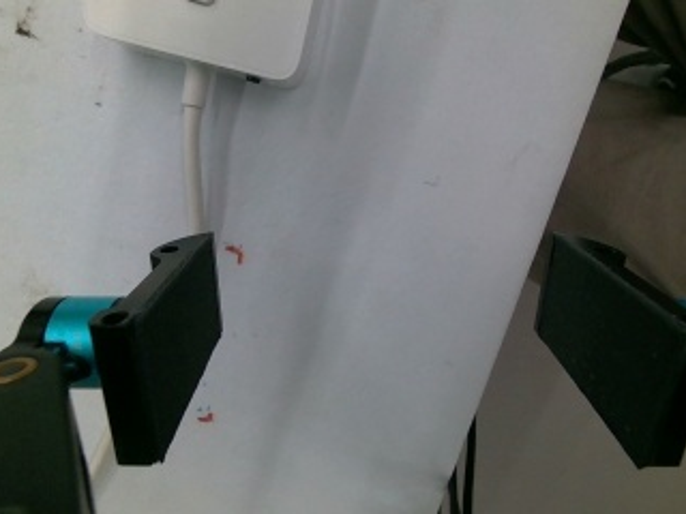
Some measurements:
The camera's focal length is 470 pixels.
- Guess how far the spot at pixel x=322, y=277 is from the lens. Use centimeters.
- Depth: 23.4 centimeters.
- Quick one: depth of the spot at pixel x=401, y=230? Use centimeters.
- Around 22.8 centimeters.
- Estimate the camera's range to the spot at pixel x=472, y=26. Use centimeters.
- About 20.6 centimeters from the camera.
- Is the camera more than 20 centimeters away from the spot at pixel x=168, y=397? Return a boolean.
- false
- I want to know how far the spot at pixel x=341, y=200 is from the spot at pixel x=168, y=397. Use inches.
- Close to 6.1 inches.
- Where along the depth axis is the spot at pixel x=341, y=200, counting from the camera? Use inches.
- The camera is 8.8 inches from the spot at pixel x=341, y=200.
